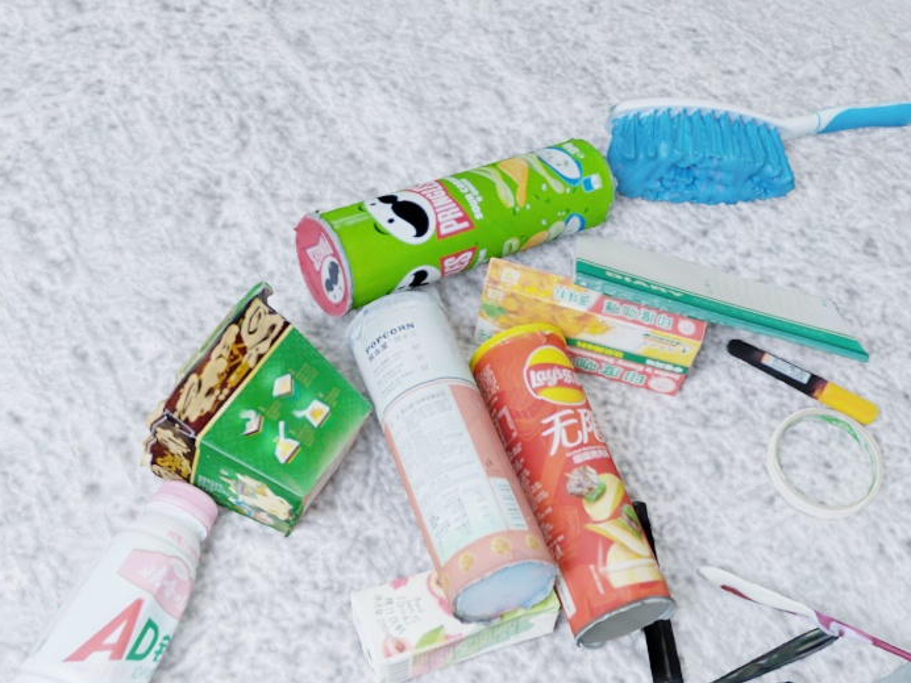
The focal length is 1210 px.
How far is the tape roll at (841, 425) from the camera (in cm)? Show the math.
Edges: (766, 463), (883, 463)
Physical size parallel to the image plane ≈ 8.5 cm
Size in the image = 883 - 766 = 117 px
Distance from the camera = focal length · physical size / size in the image = 1210 · 8.5 / 117 = 87.9 cm
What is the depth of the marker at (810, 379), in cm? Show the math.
Edges: (728, 343), (876, 417)
Physical size parallel to the image plane ≈ 12.6 cm
Size in the image = √((876 - 728)² + (417 - 343)²) = 165 px
Distance from the camera = focal length · physical size / size in the image = 1210 · 12.6 / 165 = 92.4 cm
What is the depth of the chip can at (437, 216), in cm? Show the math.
Edges: (301, 271), (610, 169)
Physical size parallel to the image plane ≈ 23.3 cm
Size in the image = √((610 - 301)² + (271 - 169)²) = 325 px
Distance from the camera = focal length · physical size / size in the image = 1210 · 23.3 / 325 = 86.7 cm
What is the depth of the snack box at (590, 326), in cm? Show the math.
Edges: (481, 297), (695, 360)
Physical size parallel to the image plane ≈ 15.9 cm
Size in the image = √((695 - 481)² + (360 - 297)²) = 223 px
Distance from the camera = focal length · physical size / size in the image = 1210 · 15.9 / 223 = 86.3 cm
